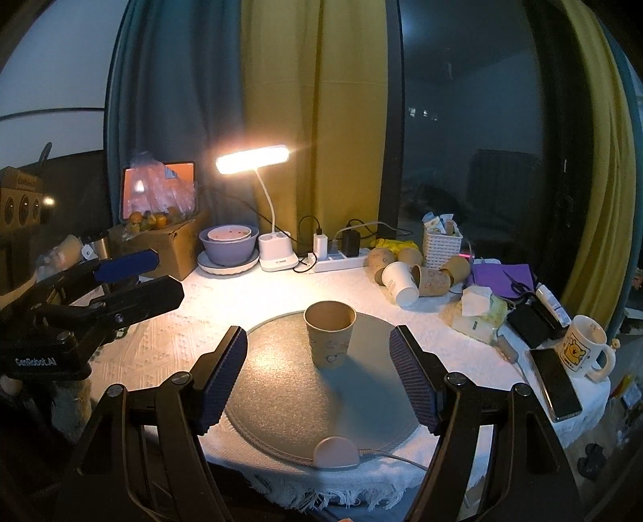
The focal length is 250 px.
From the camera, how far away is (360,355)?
366 millimetres

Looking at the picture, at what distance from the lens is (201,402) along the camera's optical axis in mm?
65

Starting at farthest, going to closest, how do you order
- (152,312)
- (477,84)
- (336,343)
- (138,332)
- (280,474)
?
(477,84)
(138,332)
(336,343)
(280,474)
(152,312)

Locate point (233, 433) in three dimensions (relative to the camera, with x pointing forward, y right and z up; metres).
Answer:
(0.234, -0.103, -0.207)

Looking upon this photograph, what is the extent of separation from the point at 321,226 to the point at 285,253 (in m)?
0.123

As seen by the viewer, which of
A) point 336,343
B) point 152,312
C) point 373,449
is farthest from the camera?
point 336,343

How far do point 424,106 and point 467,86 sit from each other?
0.693 feet

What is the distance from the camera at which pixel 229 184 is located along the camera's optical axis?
0.650m

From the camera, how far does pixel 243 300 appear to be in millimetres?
508

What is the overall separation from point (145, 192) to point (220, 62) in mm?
413

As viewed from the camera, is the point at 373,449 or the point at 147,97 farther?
the point at 147,97

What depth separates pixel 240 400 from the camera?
280mm

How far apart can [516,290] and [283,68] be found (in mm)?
780

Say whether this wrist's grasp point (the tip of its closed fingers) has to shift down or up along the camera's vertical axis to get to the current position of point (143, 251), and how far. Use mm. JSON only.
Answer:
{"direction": "up", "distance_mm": 46}

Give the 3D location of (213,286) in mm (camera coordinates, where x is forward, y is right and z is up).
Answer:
(548, -248, -55)

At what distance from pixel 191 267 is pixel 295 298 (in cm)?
30.6

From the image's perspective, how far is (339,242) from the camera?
2.260 feet

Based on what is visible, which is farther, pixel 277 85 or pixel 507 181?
pixel 507 181

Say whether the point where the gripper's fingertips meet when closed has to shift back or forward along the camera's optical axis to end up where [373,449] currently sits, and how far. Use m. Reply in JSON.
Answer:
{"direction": "forward", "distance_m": 0.086}

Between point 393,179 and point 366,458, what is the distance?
26.21 inches

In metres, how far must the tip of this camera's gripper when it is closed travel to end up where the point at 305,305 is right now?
0.378

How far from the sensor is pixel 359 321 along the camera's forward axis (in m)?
0.449

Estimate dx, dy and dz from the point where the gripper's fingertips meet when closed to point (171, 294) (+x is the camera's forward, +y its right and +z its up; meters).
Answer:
(-0.017, -0.078, 0.020)

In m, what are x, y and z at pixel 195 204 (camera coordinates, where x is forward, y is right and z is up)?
(0.637, -0.355, 0.170)

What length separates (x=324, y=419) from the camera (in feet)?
0.851

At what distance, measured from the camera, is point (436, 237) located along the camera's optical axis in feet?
1.901
